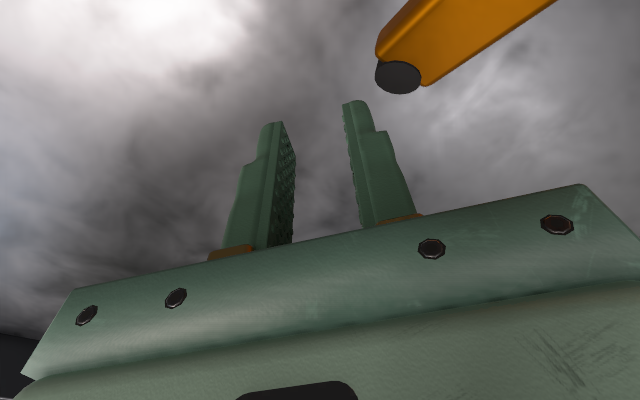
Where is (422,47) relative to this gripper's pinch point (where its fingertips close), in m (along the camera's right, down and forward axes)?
(0.036, -0.021, -0.036)

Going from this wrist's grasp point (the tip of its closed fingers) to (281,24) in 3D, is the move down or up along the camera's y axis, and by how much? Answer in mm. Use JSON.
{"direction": "up", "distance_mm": 61}

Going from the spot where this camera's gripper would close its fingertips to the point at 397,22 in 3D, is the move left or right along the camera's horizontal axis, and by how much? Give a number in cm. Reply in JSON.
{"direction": "right", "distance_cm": 2.7}

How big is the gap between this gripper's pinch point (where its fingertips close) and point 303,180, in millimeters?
93

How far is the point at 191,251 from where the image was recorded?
0.287 metres

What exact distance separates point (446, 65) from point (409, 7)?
0.024 m

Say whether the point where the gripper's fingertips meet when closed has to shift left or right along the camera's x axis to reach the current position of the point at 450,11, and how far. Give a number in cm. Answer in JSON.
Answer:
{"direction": "right", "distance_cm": 4.0}

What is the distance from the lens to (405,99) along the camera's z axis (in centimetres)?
20.3

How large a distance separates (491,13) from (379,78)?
0.045 metres

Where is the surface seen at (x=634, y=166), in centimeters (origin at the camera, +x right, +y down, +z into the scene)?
(22.7, -2.4, 24.2)

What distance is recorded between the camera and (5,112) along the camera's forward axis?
20.1cm

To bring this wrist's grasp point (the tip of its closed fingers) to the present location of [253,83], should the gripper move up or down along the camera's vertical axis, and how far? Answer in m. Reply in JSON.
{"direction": "up", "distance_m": 0.037}

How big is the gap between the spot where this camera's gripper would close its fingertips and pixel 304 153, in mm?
77

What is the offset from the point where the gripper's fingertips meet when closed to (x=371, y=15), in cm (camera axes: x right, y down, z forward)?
(2.8, -6.5, 2.3)

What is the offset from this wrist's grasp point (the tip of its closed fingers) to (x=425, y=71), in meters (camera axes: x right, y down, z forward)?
(0.040, -0.017, -0.026)

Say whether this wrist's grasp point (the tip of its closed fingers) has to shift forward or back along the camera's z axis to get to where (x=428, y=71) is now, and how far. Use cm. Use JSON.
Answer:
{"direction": "back", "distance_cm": 2.6}

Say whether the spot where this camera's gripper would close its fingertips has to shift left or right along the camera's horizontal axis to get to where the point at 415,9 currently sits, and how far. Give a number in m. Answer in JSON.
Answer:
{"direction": "right", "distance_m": 0.031}

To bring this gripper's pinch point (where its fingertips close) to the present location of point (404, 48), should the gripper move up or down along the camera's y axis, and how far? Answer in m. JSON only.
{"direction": "up", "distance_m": 0.022}

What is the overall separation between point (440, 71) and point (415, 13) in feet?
0.082

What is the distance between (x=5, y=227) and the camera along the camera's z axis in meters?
0.262
